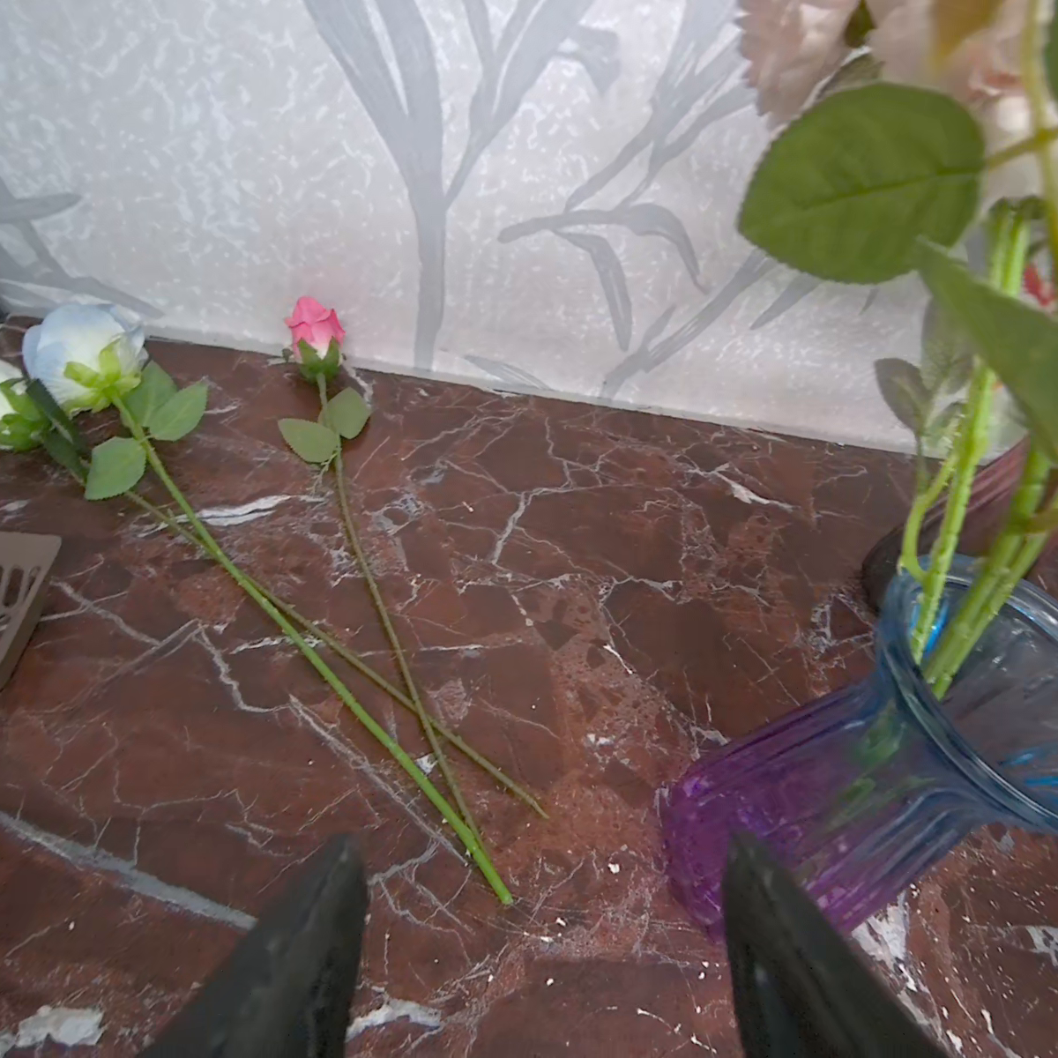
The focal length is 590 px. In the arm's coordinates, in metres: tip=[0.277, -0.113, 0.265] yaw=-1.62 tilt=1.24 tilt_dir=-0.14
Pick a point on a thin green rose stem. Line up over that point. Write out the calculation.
Thin green rose stem: at (470, 839)
Going straight down, the gripper lands at: (397, 1044)
Gap right in the picture ≈ 0.027 m
Gap up in the picture ≈ 0.084 m
Picture right, in the arm's axes = (cos(yaw), sin(yaw)) = (cos(-1.62), sin(-1.62)) = (-0.049, -0.999)
Picture up, in the arm's axes = (-sin(yaw), cos(yaw)) = (0.999, -0.049)
Move = gap right × picture right + gap up × picture up = 0.027 × (-0.049, -0.999) + 0.084 × (0.999, -0.049) = (0.083, -0.031) m
Goal = tip + move = (0.277, -0.113) + (0.083, -0.031) = (0.360, -0.144) m
Distance to move = √(0.083² + (-0.031)²) = 0.089 m
Lined up to begin with (within 0.02 m)? 0.089 ≥ 0.02, so no
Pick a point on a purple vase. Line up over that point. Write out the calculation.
Purple vase: at (870, 777)
Going straight down, the gripper lands at: (397, 1044)
Gap right in the picture ≈ 0.151 m
Gap up in the picture ≈ 0.061 m
Picture right, in the arm's axes = (cos(yaw), sin(yaw)) = (cos(-1.62), sin(-1.62)) = (-0.049, -0.999)
Picture up, in the arm's axes = (-sin(yaw), cos(yaw)) = (0.999, -0.049)
Move = gap right × picture right + gap up × picture up = 0.151 × (-0.049, -0.999) + 0.061 × (0.999, -0.049) = (0.054, -0.154) m
Goal = tip + move = (0.277, -0.113) + (0.054, -0.154) = (0.331, -0.267) m
Distance to move = √(0.054² + (-0.154)²) = 0.163 m
Lined up to begin with (within 0.02 m)? 0.163 ≥ 0.02, so no
